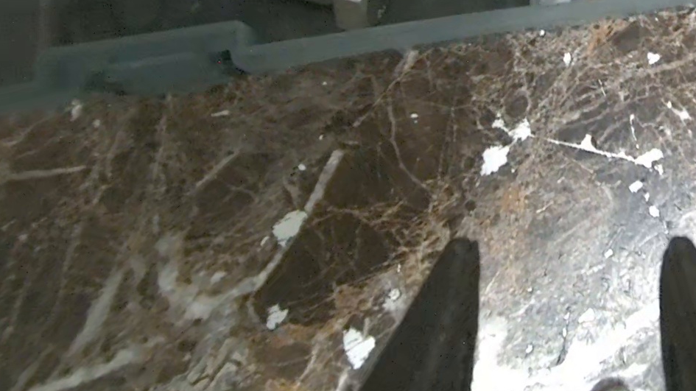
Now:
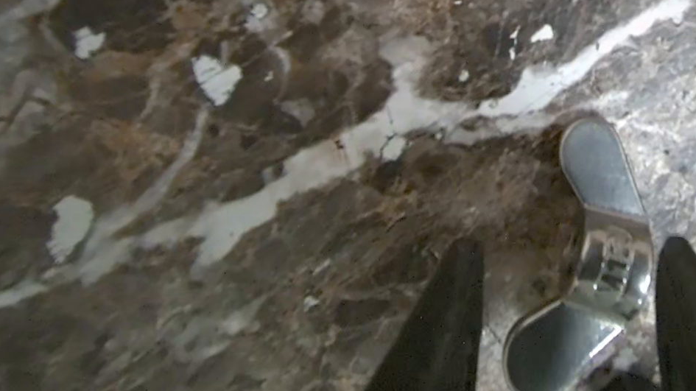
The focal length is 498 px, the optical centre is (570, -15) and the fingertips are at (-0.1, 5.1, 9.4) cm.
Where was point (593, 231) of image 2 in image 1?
out of view
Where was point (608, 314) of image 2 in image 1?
out of view
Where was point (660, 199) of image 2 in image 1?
out of view
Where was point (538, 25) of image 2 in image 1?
[584, 308]
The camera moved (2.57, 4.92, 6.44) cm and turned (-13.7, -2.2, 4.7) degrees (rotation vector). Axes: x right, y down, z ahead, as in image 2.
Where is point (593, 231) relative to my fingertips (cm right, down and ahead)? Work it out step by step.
Same point in image 1: out of view, so can't triangulate
Depth ~ 10.9 cm
Right of the camera ~ 0.5 cm
Down from the camera ~ 5.0 cm
Offset = (right, down, depth) - fingertips = (0.5, 5.0, 10.9) - (-0.1, 5.1, 9.4) = (0.6, -0.1, 1.5) cm
Is that point where the fingertips would close? maybe
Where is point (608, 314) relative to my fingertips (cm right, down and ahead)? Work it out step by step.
Same point in image 1: out of view, so can't triangulate
Depth ~ 10.8 cm
Right of the camera ~ 0.8 cm
Down from the camera ~ 6.7 cm
Offset = (right, down, depth) - fingertips = (0.8, 6.7, 10.8) - (-0.1, 5.1, 9.4) = (0.9, 1.6, 1.4) cm
Is that point where the fingertips would close? no
